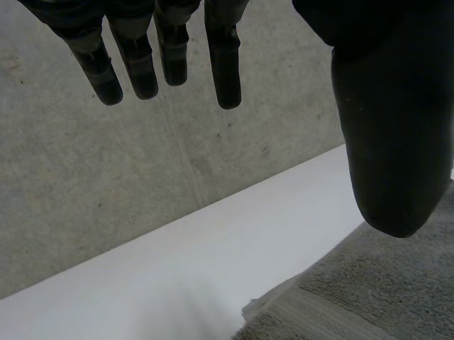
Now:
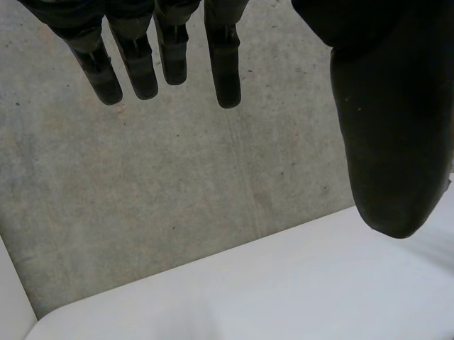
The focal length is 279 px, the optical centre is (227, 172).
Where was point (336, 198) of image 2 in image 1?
[278, 159]
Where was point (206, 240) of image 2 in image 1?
[141, 216]
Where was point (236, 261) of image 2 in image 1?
[176, 231]
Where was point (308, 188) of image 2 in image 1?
[248, 150]
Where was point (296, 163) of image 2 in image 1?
[232, 123]
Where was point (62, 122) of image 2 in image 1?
out of view
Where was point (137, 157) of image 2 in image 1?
[43, 123]
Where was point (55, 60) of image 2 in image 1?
out of view
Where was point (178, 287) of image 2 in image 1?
[108, 268]
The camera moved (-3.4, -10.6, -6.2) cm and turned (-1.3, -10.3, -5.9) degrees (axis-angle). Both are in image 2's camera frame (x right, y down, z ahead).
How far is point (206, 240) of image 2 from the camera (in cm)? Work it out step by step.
Match in image 1: (141, 216)
Lens distortion: small
Without the rotation = (141, 216) rotated by (1.3, 10.3, 5.9) degrees = (190, 202)
Disparity in y = 202 − 240 = -38 px
Pixels from centre = 202 − 172 = 30 px
Depth = (focal length × move down − pixels from centre × move ahead) ÷ disparity = (279 × (-10.6) − 30 × (-6.2)) ÷ (-38) = (-2957.4 − (-186)) ÷ (-38) = -2771.4 ÷ (-38) = 72.9 cm
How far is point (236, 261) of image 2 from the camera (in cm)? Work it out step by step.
Match in image 1: (176, 231)
Lens distortion: small
Without the rotation = (176, 231) rotated by (1.3, 10.3, 5.9) degrees = (221, 221)
Disparity in y = 221 − 261 = -40 px
Pixels from centre = 221 − 172 = 49 px
Depth = (focal length × move down − pixels from centre × move ahead) ÷ disparity = (279 × (-10.6) − 49 × (-6.2)) ÷ (-40) = (-2957.4 − (-303.8)) ÷ (-40) = -2653.6 ÷ (-40) = 66.3 cm
